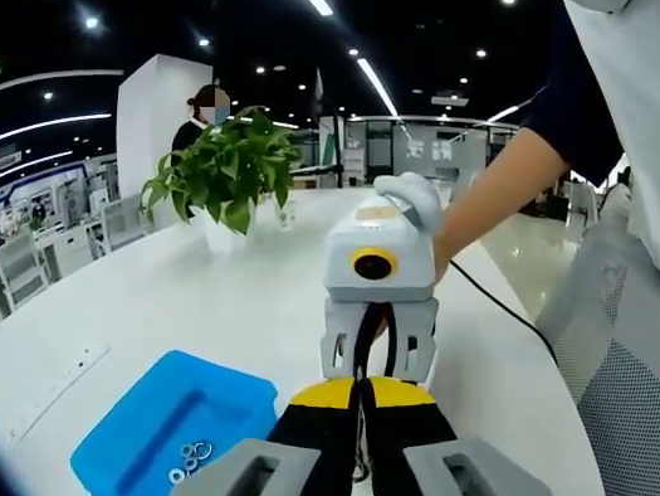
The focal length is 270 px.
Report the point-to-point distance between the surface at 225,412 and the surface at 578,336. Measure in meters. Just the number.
0.405
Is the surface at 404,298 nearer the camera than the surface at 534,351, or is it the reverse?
surface at 404,298
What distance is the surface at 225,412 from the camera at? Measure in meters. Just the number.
0.197
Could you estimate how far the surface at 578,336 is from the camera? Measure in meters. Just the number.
0.204
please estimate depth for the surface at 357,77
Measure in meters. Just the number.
4.152
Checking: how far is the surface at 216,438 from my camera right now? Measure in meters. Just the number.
0.167
